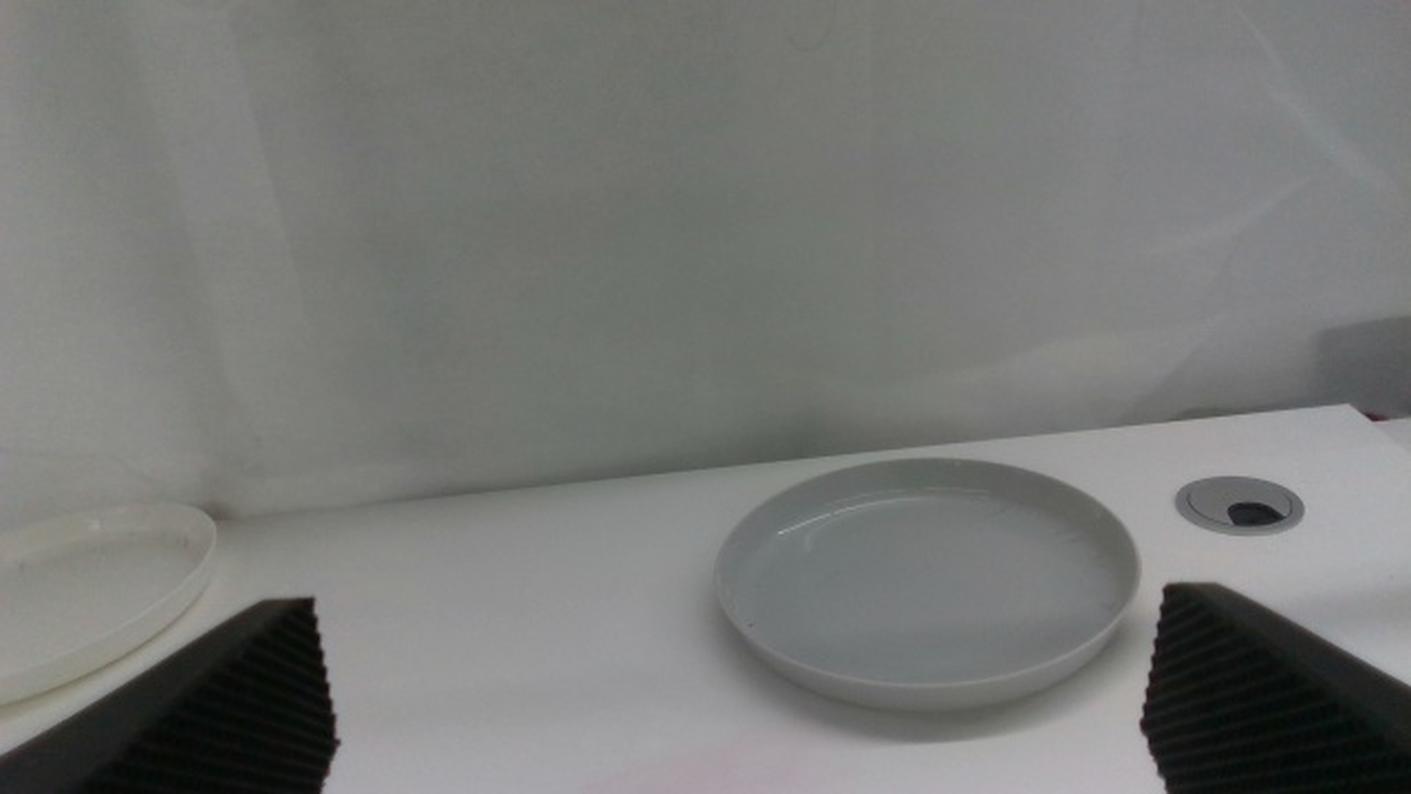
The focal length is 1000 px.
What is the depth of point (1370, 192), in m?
0.58
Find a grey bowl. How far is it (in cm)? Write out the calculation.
Position in the image: (931, 578)
Edges: (715, 584), (1138, 584)
Span in the image = 1138 − 715 = 423 px
Real span ≈ 18.3 cm
Distance from the camera = focal length × real span ÷ span in the image = 1000 × 18.3 ÷ 423 = 43.3 cm
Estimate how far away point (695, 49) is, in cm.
52.8
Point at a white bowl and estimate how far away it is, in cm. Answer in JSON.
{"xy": [89, 583], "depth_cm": 59.3}
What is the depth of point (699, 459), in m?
0.63
